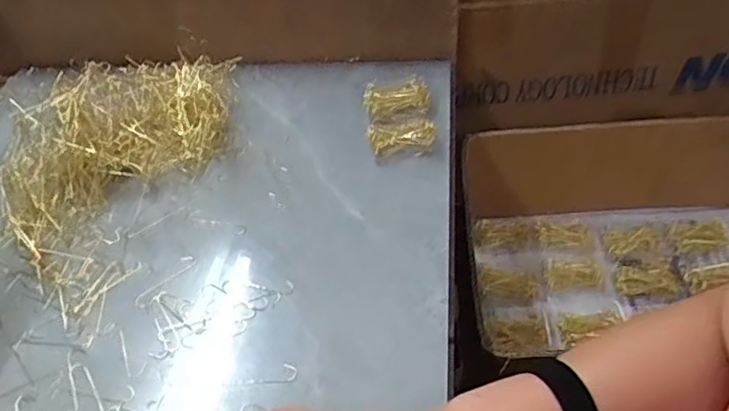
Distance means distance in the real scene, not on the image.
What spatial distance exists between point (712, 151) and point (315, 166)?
0.513 meters

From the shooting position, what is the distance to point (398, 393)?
1.424 ft

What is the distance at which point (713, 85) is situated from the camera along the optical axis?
32.62 inches

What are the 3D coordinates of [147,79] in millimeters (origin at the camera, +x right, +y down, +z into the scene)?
(-256, -148, 700)

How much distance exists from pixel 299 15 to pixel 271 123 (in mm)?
161

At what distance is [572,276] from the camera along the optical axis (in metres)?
0.771

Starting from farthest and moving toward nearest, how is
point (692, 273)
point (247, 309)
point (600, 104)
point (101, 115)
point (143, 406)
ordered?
1. point (600, 104)
2. point (692, 273)
3. point (101, 115)
4. point (247, 309)
5. point (143, 406)

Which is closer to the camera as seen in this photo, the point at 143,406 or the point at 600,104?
the point at 143,406

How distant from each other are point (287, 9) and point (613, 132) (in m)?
0.448

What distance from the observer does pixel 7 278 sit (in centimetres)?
54.9

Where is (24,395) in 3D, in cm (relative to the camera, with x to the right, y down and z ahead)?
(-26.0, 14.6, 45.6)

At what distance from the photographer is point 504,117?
87.2cm

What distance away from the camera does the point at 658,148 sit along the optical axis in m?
0.770

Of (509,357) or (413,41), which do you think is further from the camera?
(413,41)

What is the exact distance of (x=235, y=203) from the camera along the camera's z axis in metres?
0.610

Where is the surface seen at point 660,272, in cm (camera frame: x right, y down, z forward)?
(37.7, 8.5, 75.8)

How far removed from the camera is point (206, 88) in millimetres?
695

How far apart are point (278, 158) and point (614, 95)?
19.52 inches

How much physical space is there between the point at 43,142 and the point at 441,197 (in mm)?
417

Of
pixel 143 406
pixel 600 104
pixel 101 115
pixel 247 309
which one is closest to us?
pixel 143 406

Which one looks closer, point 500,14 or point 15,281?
point 15,281

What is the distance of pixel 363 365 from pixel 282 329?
75 mm

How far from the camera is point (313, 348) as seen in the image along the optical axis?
1.543 feet
